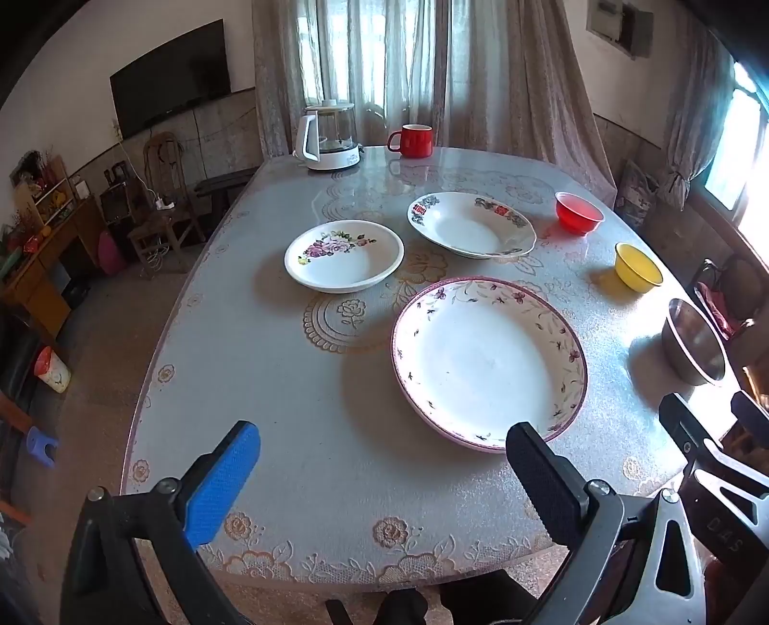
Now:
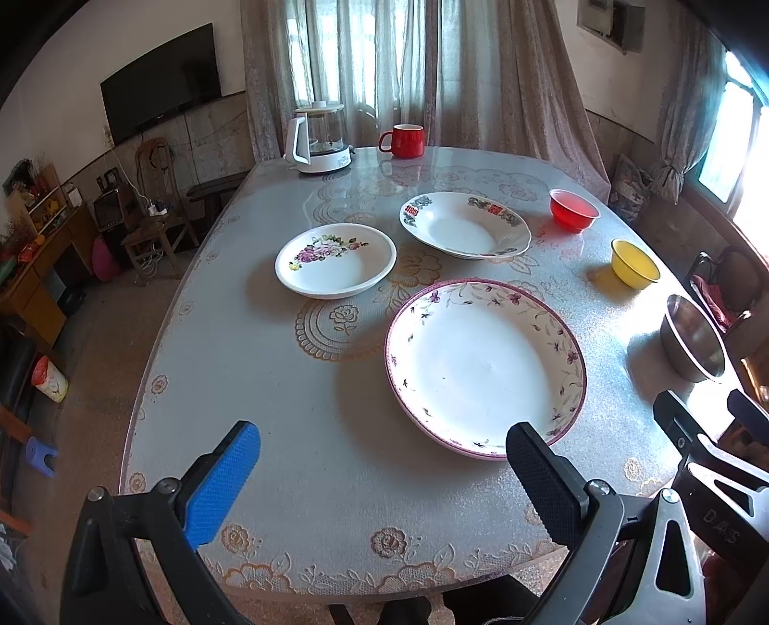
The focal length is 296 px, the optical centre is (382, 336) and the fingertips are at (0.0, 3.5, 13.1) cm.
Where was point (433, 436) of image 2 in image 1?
[437, 428]
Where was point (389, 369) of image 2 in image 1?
[394, 362]
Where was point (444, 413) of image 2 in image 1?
[448, 406]
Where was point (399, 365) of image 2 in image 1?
[405, 359]
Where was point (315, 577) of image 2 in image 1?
[316, 565]
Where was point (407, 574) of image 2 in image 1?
[407, 564]
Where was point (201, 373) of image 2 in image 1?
[208, 363]
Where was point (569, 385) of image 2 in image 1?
[570, 382]
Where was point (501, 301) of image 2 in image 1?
[505, 299]
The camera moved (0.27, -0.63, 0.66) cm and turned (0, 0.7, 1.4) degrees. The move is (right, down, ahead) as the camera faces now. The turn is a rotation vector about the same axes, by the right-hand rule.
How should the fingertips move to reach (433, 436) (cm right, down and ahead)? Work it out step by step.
In image 1: (437, 428)
Lens distortion: too large to triangulate
Depth by eye ≈ 21.5 cm
Right of the camera ≈ 3.9 cm
Down from the camera ≈ 7.7 cm
Offset = (right, down, depth) − fingertips = (3.9, 7.7, 21.5) − (0.0, 3.5, 13.1) = (3.9, 4.2, 8.4) cm
Would the fingertips close on that exact spot? no
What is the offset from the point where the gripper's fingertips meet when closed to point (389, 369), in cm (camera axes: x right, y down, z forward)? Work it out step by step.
In image 1: (394, 362)
Lens distortion: small
Without the rotation = (394, 362) rotated by (0, -0.7, -1.4) degrees = (391, 362)
Disparity in y = 362 − 369 = -7 px, too small to triangulate
Depth by eye ≈ 25.2 cm
Right of the camera = (x − centre x) × depth / focal length = (389 − 382) × 25.2 / 296 = 0.6 cm
Down from the camera = (y − centre y) × depth / focal length = (369 − 336) × 25.2 / 296 = 2.8 cm
Offset = (right, down, depth) − fingertips = (0.6, 2.8, 25.2) − (0.0, 3.5, 13.1) = (0.6, -0.7, 12.1) cm
Would the fingertips close on that exact spot? no
